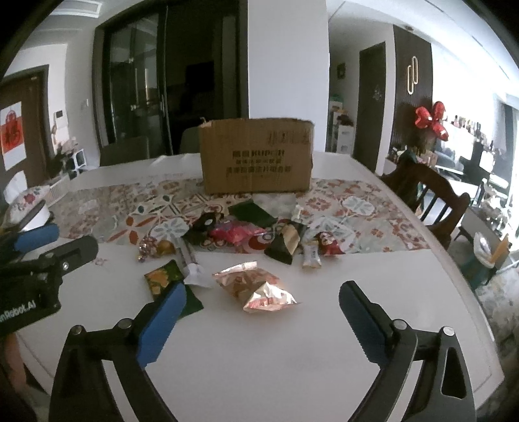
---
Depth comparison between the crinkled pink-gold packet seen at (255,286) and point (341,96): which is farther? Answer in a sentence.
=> Of the crinkled pink-gold packet seen at (255,286) and point (341,96), the more remote from the camera is point (341,96).
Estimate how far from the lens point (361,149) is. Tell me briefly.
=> Looking through the camera, point (361,149) is about 2972 mm away.
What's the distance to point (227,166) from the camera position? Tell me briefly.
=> The z-distance from the camera to point (227,166) is 393 mm.
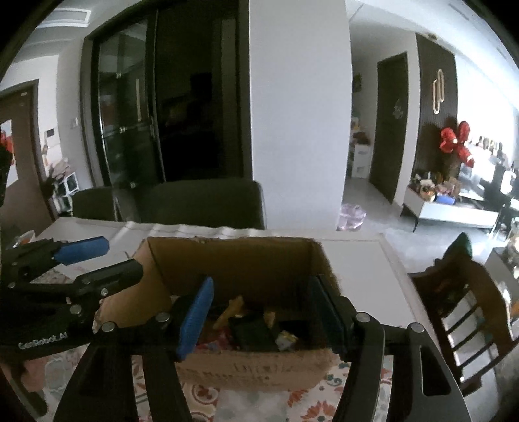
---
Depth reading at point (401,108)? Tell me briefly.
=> Along the camera's viewing axis, point (401,108) is 1783 mm out.
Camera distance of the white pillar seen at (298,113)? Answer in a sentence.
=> Relative to the camera, the white pillar seen at (298,113) sits at a depth of 1024 mm.
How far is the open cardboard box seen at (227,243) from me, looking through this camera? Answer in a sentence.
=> Looking through the camera, the open cardboard box seen at (227,243) is about 247 mm away.
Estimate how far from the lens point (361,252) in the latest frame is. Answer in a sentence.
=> Measured from the camera, point (361,252) in the latest frame is 440 mm away.
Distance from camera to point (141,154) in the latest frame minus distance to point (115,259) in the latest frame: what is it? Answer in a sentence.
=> The front-to-back separation from point (115,259) in the latest frame back to point (141,154) in the latest frame is 925 mm.
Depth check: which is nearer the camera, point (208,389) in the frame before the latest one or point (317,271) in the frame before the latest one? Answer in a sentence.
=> Point (208,389) in the frame before the latest one and point (317,271) in the frame before the latest one differ in depth, and the closer of them is point (208,389) in the frame before the latest one.
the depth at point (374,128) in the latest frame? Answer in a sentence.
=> The range from the camera to point (374,128) in the latest frame is 2648 mm.
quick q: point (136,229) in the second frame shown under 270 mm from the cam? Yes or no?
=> No.
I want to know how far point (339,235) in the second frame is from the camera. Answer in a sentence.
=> The camera is separated from point (339,235) in the second frame by 500 mm.
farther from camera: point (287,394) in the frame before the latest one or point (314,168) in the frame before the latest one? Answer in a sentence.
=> Seen from the camera, of point (287,394) in the frame before the latest one and point (314,168) in the frame before the latest one the further one is point (314,168) in the frame before the latest one.
